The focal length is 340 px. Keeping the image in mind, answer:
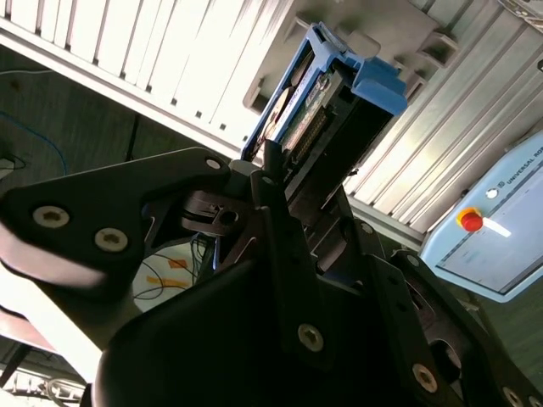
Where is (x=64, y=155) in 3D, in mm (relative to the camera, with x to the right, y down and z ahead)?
(-941, -212, 1524)

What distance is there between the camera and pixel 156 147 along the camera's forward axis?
146.1 cm

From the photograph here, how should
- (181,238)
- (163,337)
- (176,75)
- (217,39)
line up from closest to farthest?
1. (163,337)
2. (181,238)
3. (217,39)
4. (176,75)

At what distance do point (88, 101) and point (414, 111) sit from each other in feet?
4.379

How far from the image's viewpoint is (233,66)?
46.6cm

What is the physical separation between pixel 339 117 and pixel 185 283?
1681 mm

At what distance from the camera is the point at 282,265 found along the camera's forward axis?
3.27 inches

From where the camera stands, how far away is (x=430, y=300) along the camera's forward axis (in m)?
0.110

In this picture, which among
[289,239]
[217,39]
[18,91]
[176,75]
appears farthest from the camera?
[18,91]

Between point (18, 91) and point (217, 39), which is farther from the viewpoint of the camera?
point (18, 91)

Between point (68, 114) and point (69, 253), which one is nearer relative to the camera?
point (69, 253)

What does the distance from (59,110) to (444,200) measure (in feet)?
4.926

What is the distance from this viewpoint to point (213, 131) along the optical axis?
20.53 inches

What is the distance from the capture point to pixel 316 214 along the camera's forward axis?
0.137 metres

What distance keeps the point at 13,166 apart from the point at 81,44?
139.8 cm

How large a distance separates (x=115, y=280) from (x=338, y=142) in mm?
90

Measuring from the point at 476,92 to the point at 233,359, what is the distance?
52.6cm

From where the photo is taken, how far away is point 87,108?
54.66 inches

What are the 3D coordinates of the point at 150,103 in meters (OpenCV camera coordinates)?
(-0.180, -0.149, 0.503)

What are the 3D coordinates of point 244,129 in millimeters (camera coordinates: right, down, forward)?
(-40, -111, 517)

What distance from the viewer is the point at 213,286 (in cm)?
7.6

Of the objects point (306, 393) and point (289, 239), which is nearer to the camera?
point (306, 393)

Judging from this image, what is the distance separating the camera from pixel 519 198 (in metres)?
0.505
